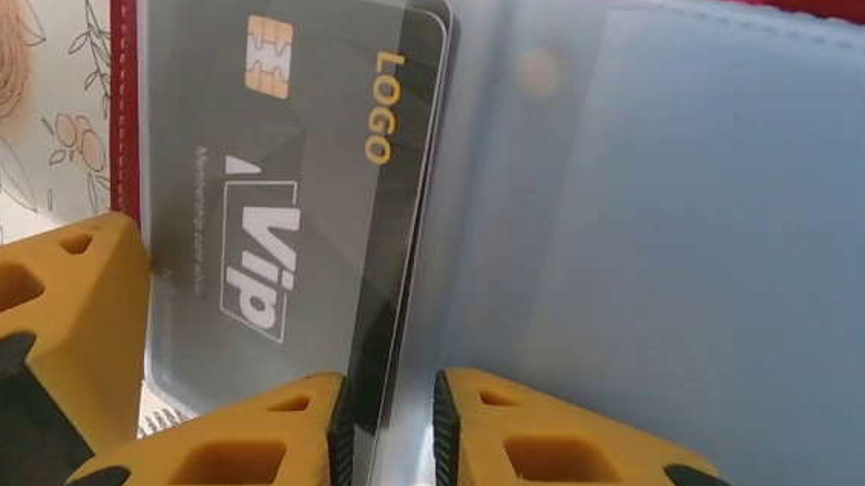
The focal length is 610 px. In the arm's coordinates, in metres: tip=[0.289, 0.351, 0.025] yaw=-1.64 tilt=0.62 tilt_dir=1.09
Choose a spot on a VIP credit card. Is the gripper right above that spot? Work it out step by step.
VIP credit card: at (292, 94)
Where the gripper would land: (401, 395)
Offset right in the image ≈ -0.015 m
Offset up in the image ≈ 0.047 m
Image right, in the arm's axes = (cos(yaw), sin(yaw)) = (cos(-1.64), sin(-1.64)) = (-0.069, -0.998)
Image up, in the arm's axes = (-sin(yaw), cos(yaw)) = (0.998, -0.069)
Move = offset right × image right + offset up × image up = -0.015 × (-0.069, -0.998) + 0.047 × (0.998, -0.069) = (0.048, 0.012) m
Target = tip + move = (0.289, 0.351) + (0.048, 0.012) = (0.337, 0.363) m
Distance to move = √(0.048² + 0.012²) = 0.049 m
Lined up (within 0.02 m)? 0.049 ≥ 0.02, so no
